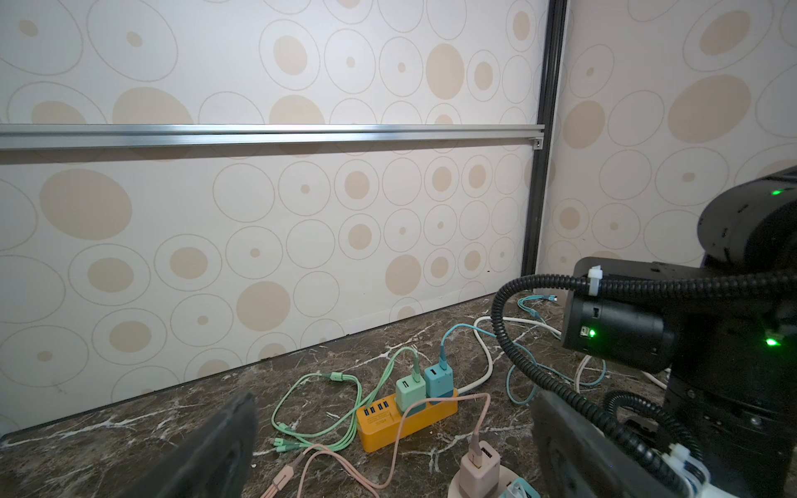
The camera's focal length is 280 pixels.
Distance from the jaw tips to the orange power strip along the approach axis? Answer in cm. 19.9
The gripper must shift which way to line up with the plug near (477, 476), left or right? right
Sideways adjustment for the orange power strip? Answer in cm. Use signs: + is right. -2.1
